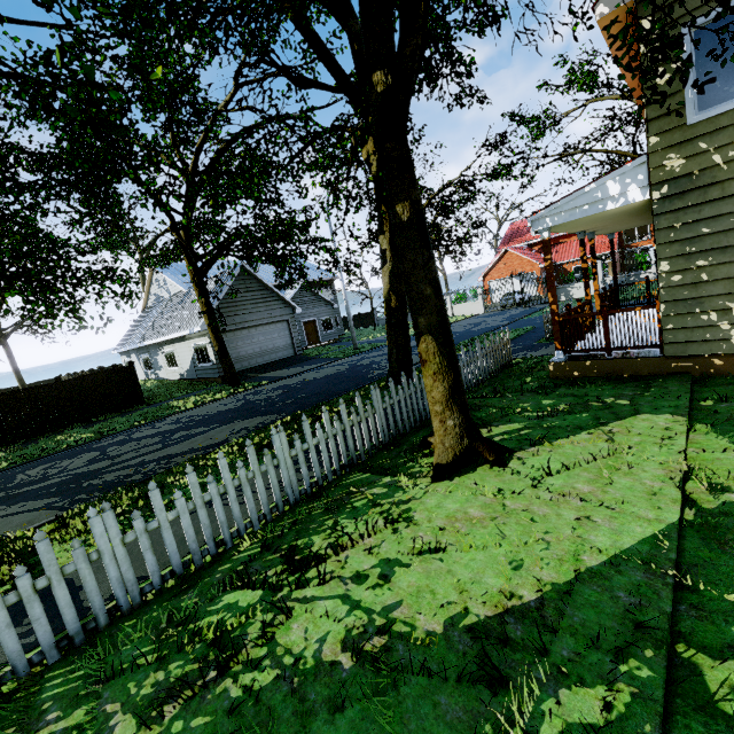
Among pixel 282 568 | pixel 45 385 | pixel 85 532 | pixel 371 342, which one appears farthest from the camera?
pixel 371 342

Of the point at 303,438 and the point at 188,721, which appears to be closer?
the point at 188,721

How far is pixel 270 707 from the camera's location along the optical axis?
230 cm

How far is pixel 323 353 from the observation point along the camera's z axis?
25609 millimetres

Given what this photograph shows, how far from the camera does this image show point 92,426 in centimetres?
1516

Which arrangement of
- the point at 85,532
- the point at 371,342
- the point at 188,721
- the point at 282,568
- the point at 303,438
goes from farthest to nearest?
the point at 371,342, the point at 303,438, the point at 85,532, the point at 282,568, the point at 188,721

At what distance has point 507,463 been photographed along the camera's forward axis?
4730 mm

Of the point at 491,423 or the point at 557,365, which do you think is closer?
the point at 491,423

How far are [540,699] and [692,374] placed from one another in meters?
6.80

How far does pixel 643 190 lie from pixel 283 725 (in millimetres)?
8483

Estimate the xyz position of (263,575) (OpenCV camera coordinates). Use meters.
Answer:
(-1.02, 2.05, 3.62)

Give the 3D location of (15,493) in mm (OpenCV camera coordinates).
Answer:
(-8164, 2943, 8523)

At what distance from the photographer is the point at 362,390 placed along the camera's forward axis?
38.0 ft

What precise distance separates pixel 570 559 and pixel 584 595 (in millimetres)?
376

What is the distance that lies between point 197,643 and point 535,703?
2.48m

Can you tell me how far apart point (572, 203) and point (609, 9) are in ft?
9.25

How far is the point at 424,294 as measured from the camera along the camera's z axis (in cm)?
452

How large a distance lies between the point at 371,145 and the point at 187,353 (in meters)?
17.4

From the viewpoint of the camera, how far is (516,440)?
5348 mm

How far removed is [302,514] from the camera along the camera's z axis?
4.68 meters

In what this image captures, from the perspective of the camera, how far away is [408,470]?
5.19m

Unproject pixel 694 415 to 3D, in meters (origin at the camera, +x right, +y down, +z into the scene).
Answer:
(4.47, 0.67, 5.02)

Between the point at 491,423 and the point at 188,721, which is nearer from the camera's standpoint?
the point at 188,721
